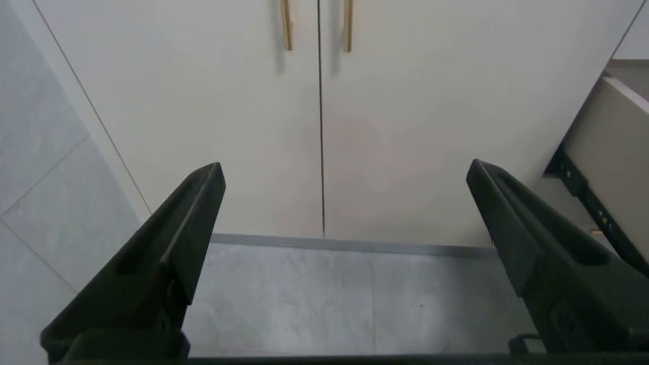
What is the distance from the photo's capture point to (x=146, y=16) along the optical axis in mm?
471

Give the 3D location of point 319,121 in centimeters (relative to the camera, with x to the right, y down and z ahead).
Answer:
(-1.0, -11.3, 58.0)

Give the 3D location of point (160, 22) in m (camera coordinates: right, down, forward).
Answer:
(-0.242, -0.238, 0.476)

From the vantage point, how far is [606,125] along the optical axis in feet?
1.639

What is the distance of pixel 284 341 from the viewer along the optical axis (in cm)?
76.5

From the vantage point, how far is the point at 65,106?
57.1 cm

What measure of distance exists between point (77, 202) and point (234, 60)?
408 mm

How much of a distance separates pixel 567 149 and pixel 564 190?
0.102 meters

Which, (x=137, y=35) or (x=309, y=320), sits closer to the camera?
(x=137, y=35)

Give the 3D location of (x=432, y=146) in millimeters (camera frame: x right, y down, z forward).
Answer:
(195, -71, 602)

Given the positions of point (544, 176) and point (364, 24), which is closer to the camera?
point (364, 24)

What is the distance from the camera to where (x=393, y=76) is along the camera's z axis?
512 millimetres

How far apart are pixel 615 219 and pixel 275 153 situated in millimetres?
562

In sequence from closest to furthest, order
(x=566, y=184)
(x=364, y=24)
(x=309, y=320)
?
(x=364, y=24) → (x=566, y=184) → (x=309, y=320)

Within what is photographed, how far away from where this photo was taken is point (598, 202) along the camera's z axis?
1.681ft

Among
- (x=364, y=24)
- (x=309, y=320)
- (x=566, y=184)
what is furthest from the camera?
(x=309, y=320)

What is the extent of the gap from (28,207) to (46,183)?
48 mm

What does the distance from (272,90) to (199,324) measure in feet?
1.953

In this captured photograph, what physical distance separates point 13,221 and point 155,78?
0.306 m

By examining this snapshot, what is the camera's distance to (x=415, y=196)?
0.699 m

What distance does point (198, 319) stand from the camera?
80.1 centimetres

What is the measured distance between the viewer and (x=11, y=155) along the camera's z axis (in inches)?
19.01
